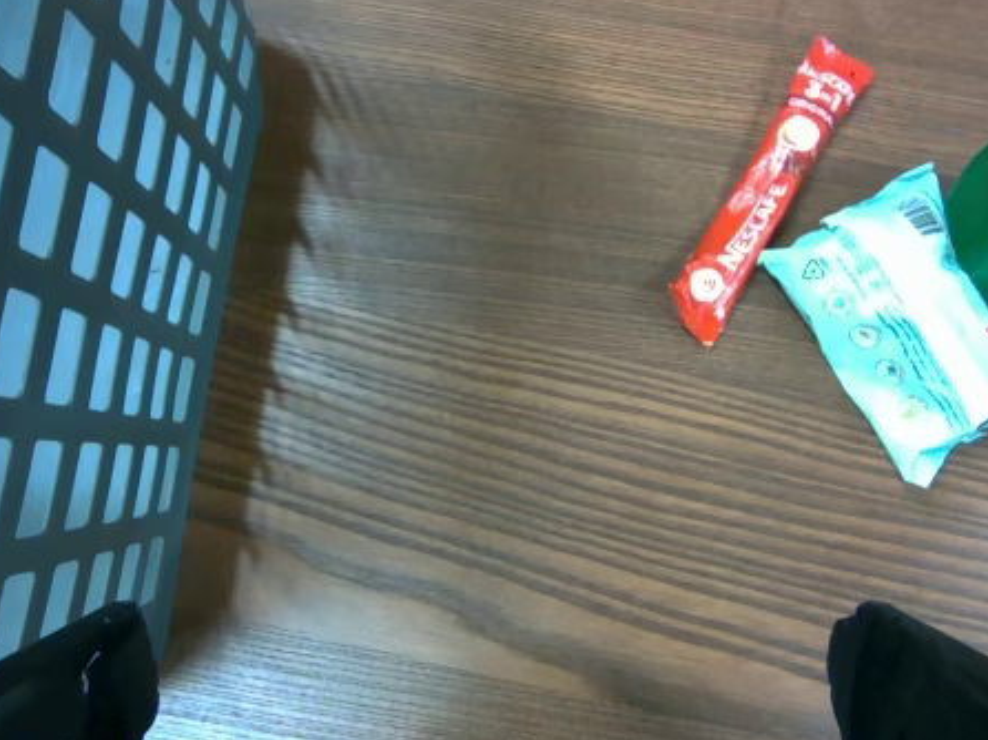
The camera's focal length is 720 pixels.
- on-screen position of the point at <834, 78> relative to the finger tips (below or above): above
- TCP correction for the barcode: right by 7 inches; up by 0 inches
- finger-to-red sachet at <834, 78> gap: 13 inches
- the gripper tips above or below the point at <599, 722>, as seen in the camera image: above
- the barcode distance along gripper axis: 9 inches
